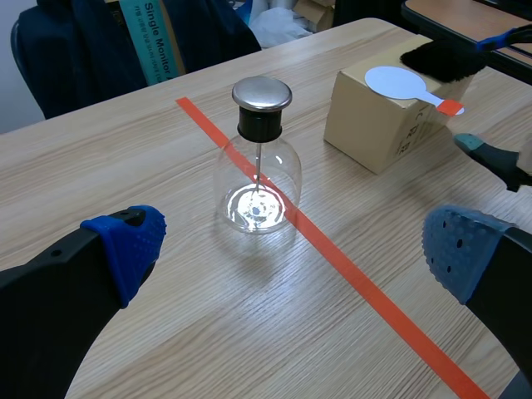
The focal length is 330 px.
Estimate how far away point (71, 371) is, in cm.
7.3
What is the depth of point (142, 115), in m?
0.489
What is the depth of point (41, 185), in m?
0.397
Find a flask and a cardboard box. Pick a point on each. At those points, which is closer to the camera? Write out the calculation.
Flask: at (252, 204), depth: about 33.0 cm
Cardboard box: at (376, 128), depth: about 38.9 cm
Comparison: 33.0 < 38.9
Closer to the camera: flask
